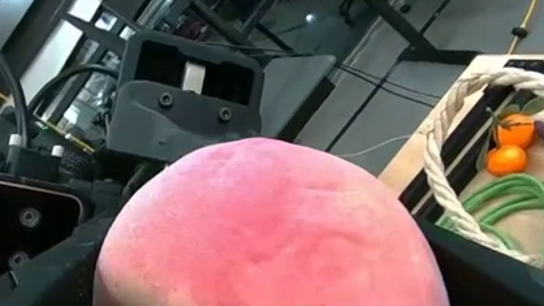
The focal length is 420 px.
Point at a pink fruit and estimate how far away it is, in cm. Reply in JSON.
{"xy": [270, 289], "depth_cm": 7.0}
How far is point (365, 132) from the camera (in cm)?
257.3
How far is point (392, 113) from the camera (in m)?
2.438
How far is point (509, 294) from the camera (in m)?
0.069
